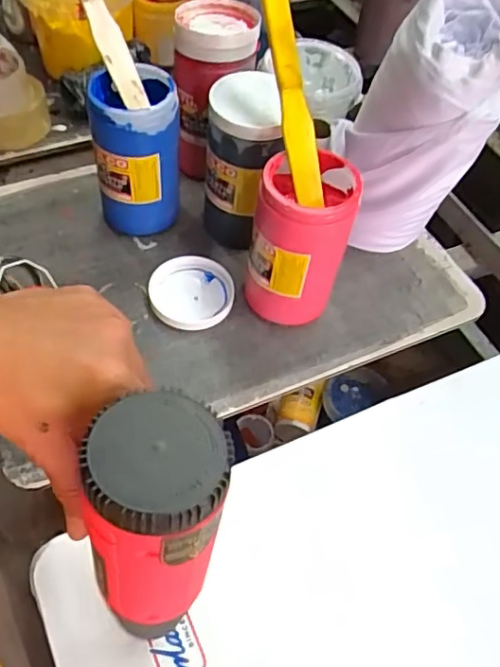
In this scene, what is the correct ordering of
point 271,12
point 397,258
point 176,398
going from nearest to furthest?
point 176,398, point 271,12, point 397,258

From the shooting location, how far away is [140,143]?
1.955 feet

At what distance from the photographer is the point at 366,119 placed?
24.82 inches

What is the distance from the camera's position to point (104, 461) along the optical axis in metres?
0.25

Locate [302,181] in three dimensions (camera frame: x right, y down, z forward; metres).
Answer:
(0.051, -0.151, 0.573)

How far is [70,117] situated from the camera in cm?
83.0

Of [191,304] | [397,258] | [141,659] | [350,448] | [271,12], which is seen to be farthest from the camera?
[397,258]

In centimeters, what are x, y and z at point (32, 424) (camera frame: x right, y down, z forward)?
(-11.3, 4.7, 29.0)

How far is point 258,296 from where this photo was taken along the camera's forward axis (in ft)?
2.12

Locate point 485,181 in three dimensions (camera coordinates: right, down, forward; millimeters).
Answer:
(365, -237, 918)

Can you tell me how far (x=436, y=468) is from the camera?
1.921 feet

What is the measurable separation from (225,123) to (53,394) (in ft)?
1.27

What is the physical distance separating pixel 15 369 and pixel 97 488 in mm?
78

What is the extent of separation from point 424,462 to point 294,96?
379 mm

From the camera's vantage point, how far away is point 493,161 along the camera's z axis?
0.90 meters

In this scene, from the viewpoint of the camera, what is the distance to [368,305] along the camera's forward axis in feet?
2.18

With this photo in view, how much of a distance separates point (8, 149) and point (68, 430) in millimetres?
636

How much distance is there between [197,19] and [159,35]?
0.732 ft

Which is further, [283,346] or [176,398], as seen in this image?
[283,346]

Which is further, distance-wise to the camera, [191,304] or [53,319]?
[191,304]

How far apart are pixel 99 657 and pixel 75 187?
1.818 ft

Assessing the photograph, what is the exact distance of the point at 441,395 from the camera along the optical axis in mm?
613

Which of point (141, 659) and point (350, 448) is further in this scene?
point (350, 448)
